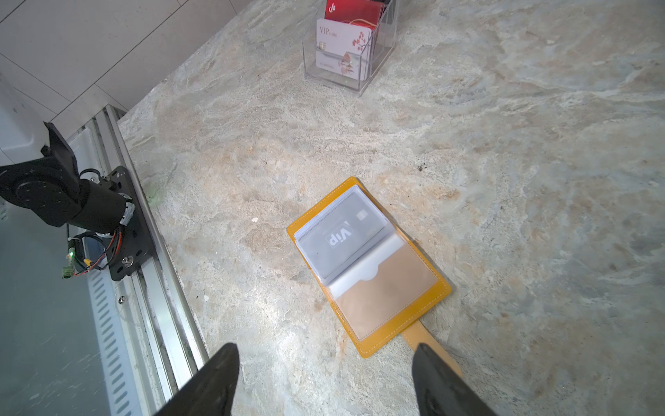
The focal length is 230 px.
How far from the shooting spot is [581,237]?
0.691ft

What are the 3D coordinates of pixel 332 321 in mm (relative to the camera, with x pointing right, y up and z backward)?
(12, -97, -248)

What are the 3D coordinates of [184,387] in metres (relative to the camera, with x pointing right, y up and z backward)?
(-0.040, -0.045, -0.069)

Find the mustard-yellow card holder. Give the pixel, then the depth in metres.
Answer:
(388, 299), 0.231 metres

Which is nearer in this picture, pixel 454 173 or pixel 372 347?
pixel 372 347

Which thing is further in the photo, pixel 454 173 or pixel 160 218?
pixel 160 218

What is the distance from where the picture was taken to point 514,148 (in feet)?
0.83

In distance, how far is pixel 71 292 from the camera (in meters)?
0.36

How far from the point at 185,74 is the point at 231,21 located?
0.15 meters

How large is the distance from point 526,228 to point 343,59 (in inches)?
11.75

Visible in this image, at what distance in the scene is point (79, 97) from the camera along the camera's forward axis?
0.49 metres

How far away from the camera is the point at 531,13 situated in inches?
11.76

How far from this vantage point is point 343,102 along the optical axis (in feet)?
1.11

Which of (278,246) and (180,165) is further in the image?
(180,165)

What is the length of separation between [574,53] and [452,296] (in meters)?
0.30

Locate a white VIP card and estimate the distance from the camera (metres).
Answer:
(342, 47), 0.324 metres

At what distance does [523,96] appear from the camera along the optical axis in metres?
0.27

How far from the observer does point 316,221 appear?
279mm

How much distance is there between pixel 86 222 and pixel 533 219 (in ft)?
1.74
